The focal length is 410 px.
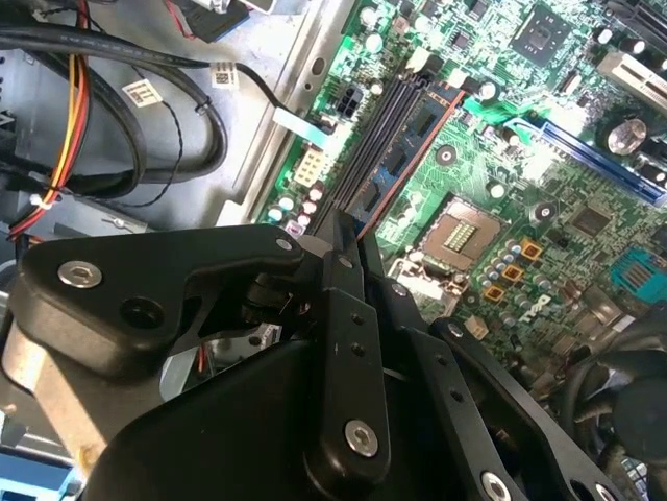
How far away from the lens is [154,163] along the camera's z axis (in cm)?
24.7

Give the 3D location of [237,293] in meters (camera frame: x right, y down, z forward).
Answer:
(-0.024, 0.011, 0.103)

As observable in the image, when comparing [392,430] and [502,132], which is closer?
[392,430]

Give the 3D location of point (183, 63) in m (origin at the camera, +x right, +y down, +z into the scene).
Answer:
(-0.075, -0.094, 0.205)

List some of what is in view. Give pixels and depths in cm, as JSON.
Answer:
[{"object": "ram", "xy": [401, 172], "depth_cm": 15.4}]

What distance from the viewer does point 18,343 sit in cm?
6.7

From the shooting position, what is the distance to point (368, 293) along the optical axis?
12.5 cm

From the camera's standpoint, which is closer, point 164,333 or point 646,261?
point 164,333

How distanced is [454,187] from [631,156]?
0.327 ft

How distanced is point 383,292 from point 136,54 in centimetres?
16.5

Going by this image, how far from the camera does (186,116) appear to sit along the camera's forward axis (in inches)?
9.23

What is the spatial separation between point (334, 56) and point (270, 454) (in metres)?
0.196

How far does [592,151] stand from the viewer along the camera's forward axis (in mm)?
223

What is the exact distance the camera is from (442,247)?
0.857ft

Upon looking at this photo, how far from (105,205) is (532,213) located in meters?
0.241

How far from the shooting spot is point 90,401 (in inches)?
2.41

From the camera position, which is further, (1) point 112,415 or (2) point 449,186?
(2) point 449,186

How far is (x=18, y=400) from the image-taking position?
2.84 inches
